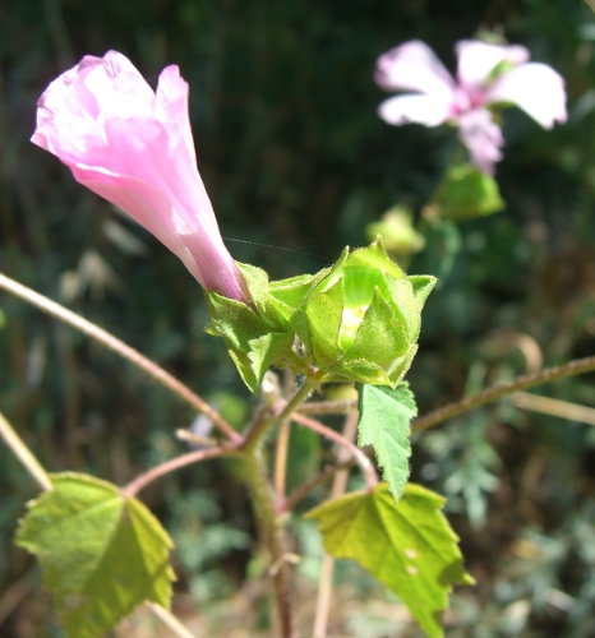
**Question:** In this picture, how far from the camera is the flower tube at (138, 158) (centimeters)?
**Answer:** 14.1 centimeters

